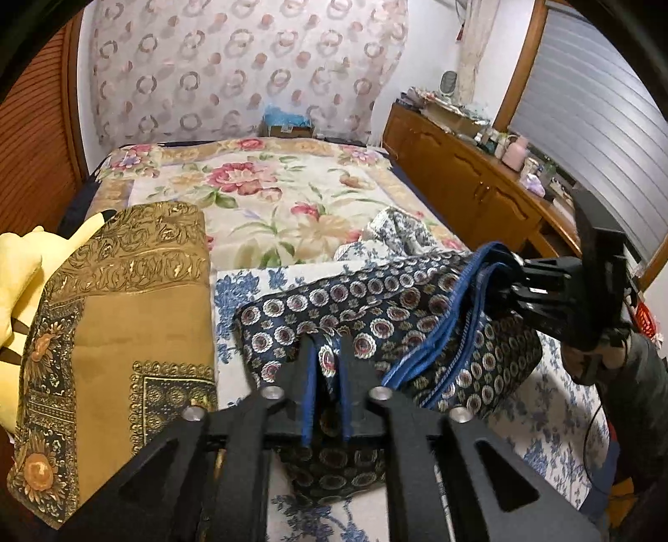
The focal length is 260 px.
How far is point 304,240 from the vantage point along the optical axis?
0.702 meters

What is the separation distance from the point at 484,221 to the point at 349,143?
1144mm

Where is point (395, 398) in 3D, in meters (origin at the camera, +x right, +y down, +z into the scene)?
(0.019, 0.038, 0.071)

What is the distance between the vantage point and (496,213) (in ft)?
3.931

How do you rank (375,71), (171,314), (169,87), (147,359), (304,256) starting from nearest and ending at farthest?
(147,359), (171,314), (304,256), (169,87), (375,71)

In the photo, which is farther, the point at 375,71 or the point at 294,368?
the point at 375,71

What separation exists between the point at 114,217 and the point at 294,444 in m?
0.258

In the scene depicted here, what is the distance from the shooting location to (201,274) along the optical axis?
0.176m

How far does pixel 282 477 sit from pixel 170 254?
182mm

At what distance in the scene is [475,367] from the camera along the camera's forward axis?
154 millimetres

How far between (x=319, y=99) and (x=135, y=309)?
1946 millimetres

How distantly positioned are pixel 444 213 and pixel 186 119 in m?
1.851

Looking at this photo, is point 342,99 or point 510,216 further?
point 342,99

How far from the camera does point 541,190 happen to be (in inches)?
41.18

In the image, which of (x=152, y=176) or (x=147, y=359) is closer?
(x=147, y=359)

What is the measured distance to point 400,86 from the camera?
5.429 feet

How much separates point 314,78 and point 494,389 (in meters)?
1.979

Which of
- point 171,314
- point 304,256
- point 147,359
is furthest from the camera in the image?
point 304,256

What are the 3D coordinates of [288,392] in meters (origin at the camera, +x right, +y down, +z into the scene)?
(-0.014, 0.039, 0.077)

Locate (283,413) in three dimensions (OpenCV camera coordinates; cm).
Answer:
(-1.5, 4.2, 6.8)

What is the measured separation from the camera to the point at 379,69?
4.922 ft

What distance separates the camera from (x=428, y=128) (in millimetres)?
1528

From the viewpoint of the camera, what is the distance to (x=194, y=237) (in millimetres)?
203
